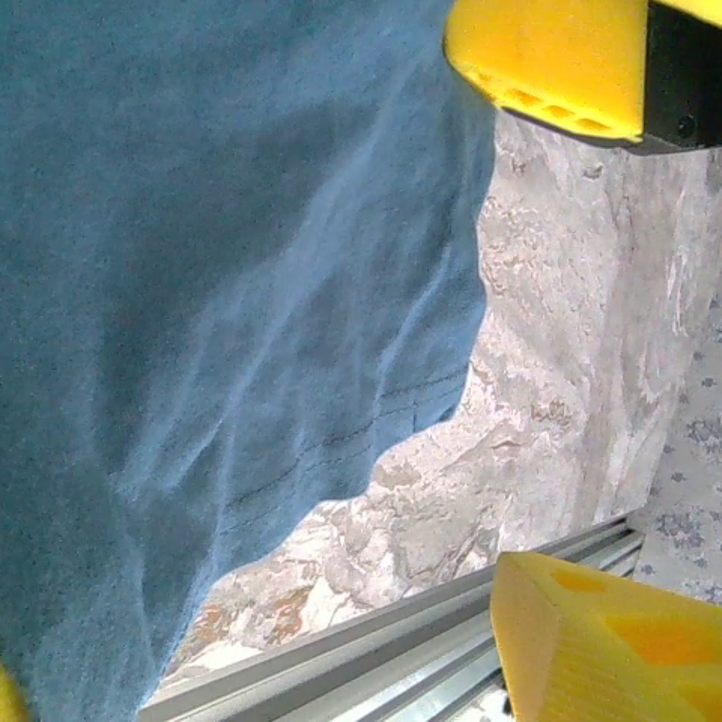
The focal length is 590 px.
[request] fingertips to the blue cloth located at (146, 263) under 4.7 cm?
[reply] no
